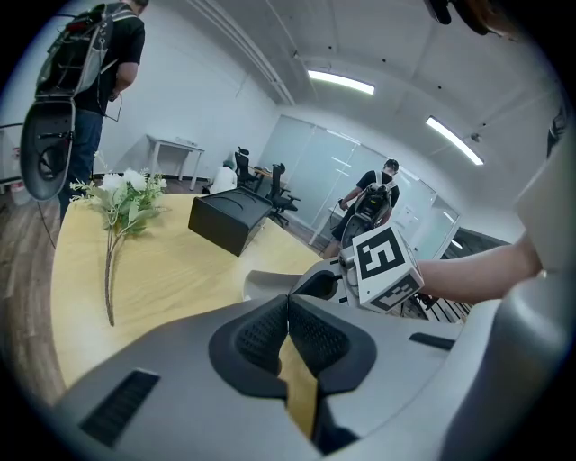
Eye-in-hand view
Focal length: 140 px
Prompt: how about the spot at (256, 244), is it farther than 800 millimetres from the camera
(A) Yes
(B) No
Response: B

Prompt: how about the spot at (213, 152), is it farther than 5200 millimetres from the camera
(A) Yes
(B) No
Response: B

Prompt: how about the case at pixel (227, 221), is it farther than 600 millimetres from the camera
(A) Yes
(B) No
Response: B

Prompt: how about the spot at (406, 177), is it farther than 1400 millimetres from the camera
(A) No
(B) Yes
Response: B

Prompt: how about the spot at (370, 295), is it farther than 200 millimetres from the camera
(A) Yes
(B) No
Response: B

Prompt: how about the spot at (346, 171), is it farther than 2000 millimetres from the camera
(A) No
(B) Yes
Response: B

